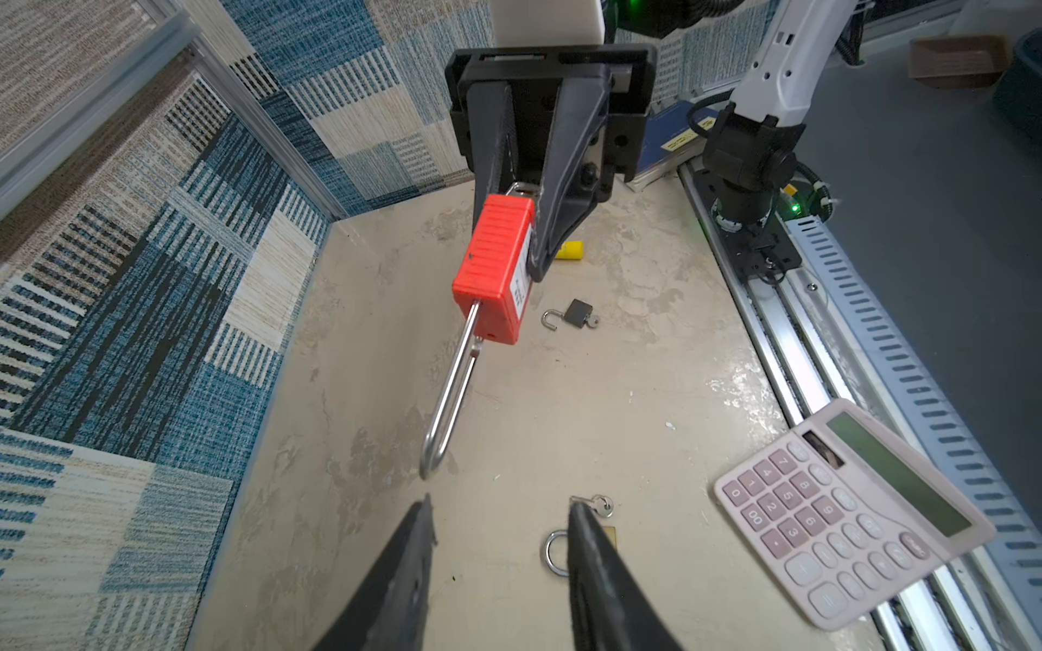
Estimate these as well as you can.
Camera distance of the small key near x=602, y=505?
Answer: roughly 384 mm
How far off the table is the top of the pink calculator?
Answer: roughly 37 mm
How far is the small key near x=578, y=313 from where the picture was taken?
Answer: roughly 503 mm
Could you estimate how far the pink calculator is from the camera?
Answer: roughly 306 mm
